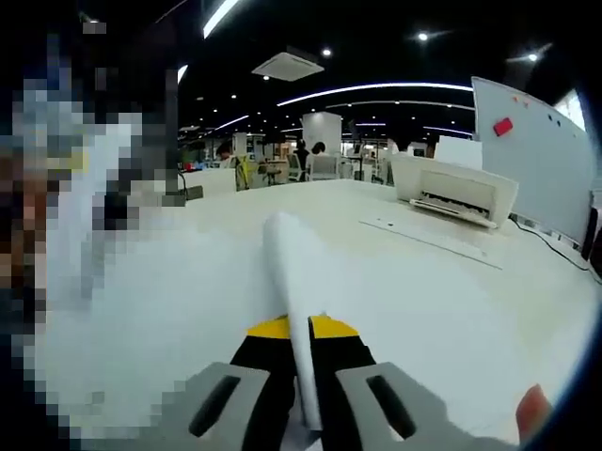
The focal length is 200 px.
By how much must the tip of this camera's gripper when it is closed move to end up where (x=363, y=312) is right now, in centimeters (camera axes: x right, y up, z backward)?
(4.0, -1.6, -2.3)

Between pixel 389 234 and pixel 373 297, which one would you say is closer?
pixel 373 297

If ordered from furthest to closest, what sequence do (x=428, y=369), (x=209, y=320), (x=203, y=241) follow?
(x=203, y=241), (x=209, y=320), (x=428, y=369)

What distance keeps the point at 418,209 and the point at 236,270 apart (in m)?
0.488

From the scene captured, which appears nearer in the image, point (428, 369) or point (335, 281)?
point (428, 369)

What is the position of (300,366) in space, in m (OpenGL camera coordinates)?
(-0.001, -0.062, -0.072)

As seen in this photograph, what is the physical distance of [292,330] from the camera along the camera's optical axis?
3.52 inches

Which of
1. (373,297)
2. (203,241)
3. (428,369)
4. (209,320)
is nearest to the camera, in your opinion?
(428,369)

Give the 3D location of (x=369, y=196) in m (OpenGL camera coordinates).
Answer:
(0.211, 0.098, -0.596)

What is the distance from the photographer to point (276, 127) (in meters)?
5.175

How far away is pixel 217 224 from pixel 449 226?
1.583 feet

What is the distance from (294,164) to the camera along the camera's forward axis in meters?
3.746

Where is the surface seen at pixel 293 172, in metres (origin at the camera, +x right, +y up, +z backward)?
(-0.186, 1.107, -3.831)

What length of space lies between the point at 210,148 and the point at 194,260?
19.075ft

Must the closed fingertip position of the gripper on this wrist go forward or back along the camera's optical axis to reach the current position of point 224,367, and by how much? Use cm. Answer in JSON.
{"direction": "back", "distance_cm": 7.1}

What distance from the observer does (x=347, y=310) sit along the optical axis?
15.5cm

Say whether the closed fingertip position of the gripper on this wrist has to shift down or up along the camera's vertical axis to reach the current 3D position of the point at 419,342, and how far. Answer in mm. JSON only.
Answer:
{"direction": "down", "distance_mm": 32}

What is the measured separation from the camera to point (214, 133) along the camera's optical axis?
4875 mm

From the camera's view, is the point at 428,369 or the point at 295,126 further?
the point at 295,126

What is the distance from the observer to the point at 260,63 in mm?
2456

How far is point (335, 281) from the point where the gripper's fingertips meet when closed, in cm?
7.1

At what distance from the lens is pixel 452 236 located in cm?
30.2

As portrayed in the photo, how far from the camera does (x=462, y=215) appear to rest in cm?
39.2

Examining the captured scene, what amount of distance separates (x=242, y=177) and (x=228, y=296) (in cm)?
258.2

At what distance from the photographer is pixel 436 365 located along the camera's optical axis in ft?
0.288

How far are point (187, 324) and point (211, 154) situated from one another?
19.256 feet

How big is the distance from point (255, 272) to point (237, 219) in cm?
19.5
